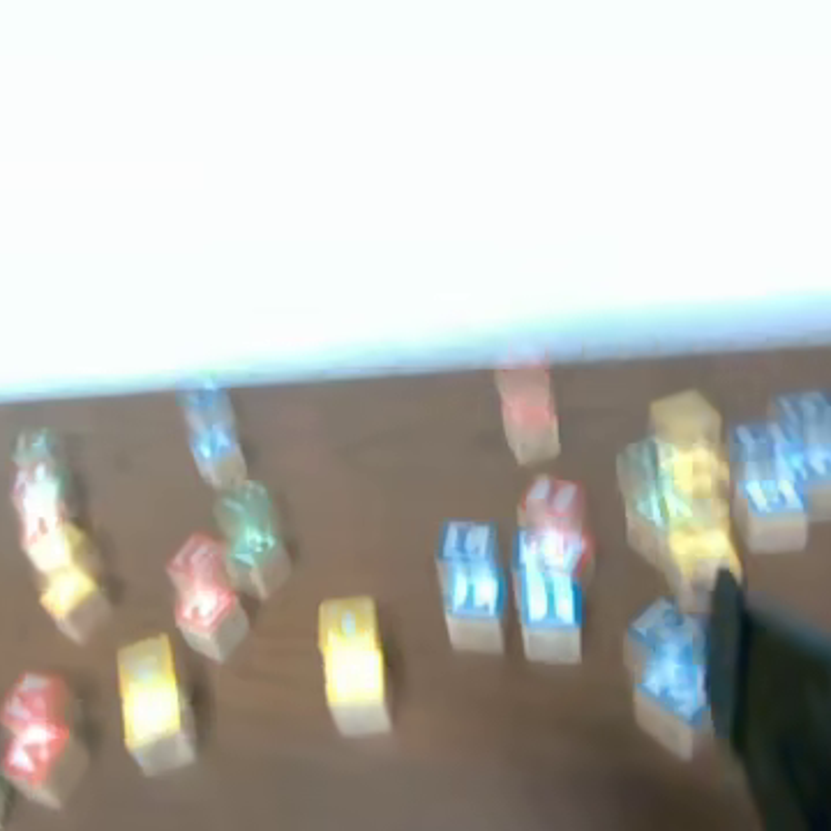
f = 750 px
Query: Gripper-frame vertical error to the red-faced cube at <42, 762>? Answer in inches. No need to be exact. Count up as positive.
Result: -10
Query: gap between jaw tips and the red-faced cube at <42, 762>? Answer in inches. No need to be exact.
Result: 14
